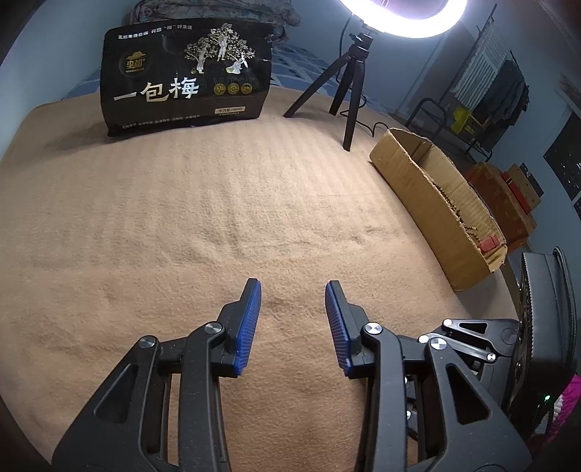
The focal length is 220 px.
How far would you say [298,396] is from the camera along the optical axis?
0.128m

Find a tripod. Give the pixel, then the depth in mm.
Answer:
[357, 80], 290 mm

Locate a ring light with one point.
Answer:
[403, 14]

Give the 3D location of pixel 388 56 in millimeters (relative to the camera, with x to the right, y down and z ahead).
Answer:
(805, -1426, 1309)

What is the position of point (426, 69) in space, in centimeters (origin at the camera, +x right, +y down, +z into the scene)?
(127.0, -149.4, 140.4)

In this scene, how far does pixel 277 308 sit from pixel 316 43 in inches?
67.20

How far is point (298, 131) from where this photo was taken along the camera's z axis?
1.089ft

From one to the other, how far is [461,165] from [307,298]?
249.3 centimetres

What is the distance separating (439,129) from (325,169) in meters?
1.754

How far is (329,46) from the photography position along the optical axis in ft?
3.947

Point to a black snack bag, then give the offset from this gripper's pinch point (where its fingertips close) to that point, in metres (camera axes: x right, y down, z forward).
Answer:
[189, 80], offset (-0.129, -0.224, 0.086)

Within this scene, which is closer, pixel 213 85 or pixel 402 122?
pixel 213 85

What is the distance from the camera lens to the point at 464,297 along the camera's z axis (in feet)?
0.771

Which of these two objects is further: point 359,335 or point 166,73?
point 166,73

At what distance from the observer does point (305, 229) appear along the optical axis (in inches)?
8.61

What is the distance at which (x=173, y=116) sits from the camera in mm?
236

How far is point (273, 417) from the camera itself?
0.114 metres

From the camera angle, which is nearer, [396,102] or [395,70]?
[395,70]

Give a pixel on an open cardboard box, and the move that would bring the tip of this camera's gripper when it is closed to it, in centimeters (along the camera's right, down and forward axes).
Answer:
(435,203), offset (18.4, -6.8, 10.9)

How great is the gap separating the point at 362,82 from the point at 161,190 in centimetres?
33.0

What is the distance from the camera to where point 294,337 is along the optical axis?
15.5cm
